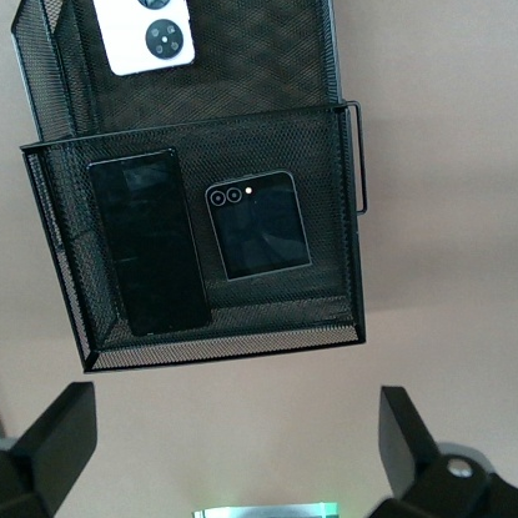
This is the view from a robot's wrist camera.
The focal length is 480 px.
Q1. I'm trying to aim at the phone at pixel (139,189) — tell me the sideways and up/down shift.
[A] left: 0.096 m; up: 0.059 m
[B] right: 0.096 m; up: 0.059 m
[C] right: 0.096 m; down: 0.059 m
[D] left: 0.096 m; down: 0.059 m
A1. A

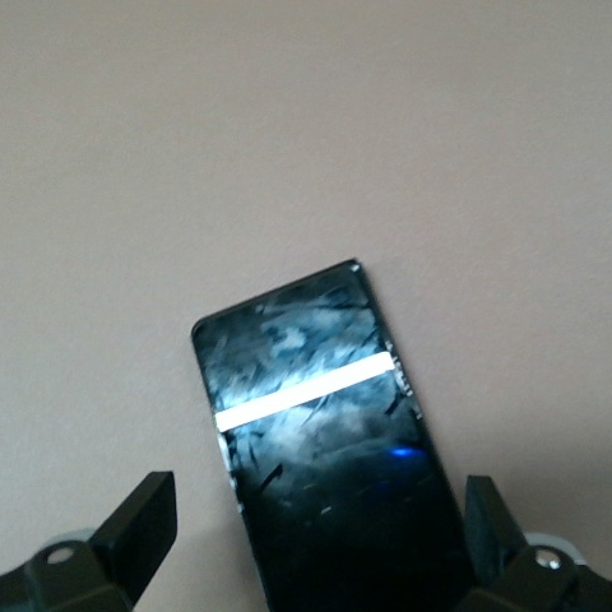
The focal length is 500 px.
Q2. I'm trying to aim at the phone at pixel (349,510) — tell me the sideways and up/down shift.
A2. Right: 0.008 m; down: 0.013 m

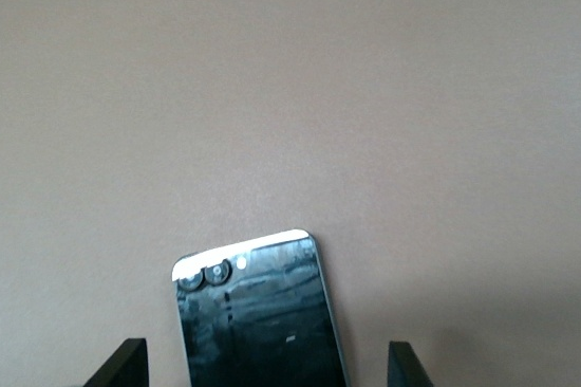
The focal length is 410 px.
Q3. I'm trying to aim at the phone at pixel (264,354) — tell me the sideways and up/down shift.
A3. Left: 0.005 m; down: 0.016 m

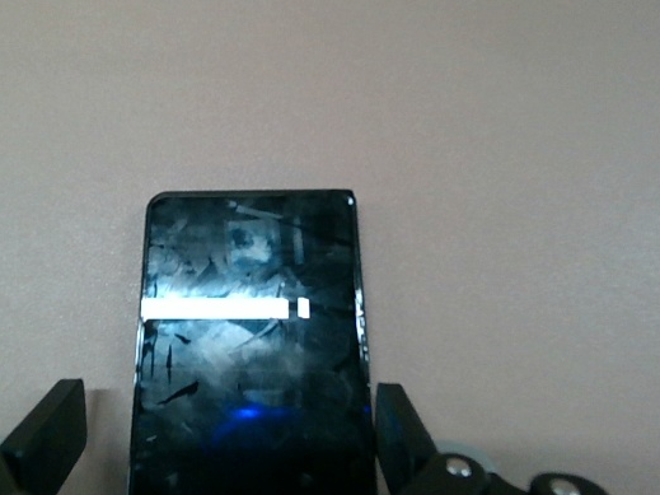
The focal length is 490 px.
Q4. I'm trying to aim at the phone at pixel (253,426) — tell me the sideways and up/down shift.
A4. Right: 0.007 m; down: 0.002 m

